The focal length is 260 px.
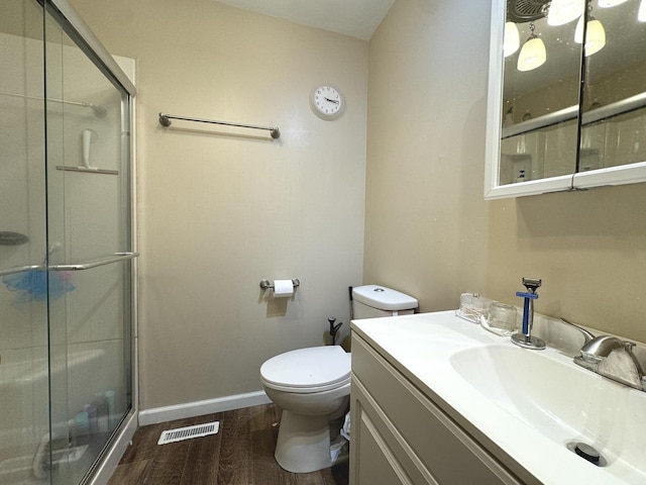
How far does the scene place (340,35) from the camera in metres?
1.75

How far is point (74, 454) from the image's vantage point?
1.08 m

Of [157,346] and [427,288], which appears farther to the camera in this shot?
[157,346]

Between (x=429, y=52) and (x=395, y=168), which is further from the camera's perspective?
(x=395, y=168)

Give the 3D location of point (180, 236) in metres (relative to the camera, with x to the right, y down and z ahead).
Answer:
(-0.83, -0.03, 1.53)

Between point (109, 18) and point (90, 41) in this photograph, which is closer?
point (90, 41)

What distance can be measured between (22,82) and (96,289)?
34.3 inches

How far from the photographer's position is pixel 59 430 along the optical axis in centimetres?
104

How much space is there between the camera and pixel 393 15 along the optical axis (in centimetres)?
151

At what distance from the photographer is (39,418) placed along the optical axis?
0.99m

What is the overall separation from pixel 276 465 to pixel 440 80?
1941 mm

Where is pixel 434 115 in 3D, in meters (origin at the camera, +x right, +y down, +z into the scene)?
(0.51, -0.58, 1.20)

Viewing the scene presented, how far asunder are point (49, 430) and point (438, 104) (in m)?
2.06

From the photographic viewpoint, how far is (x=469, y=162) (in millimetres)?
1019

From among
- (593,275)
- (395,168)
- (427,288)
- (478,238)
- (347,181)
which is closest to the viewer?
(593,275)

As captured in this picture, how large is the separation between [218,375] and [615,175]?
75.8 inches

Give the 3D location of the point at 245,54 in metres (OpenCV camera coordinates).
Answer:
(-0.47, -1.14, 1.59)

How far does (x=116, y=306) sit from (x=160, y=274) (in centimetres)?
26

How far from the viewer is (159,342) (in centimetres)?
152

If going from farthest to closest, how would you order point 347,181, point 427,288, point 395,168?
point 347,181, point 395,168, point 427,288

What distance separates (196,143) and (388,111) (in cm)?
114

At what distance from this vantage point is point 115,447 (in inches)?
49.3

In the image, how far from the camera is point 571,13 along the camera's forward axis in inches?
27.6
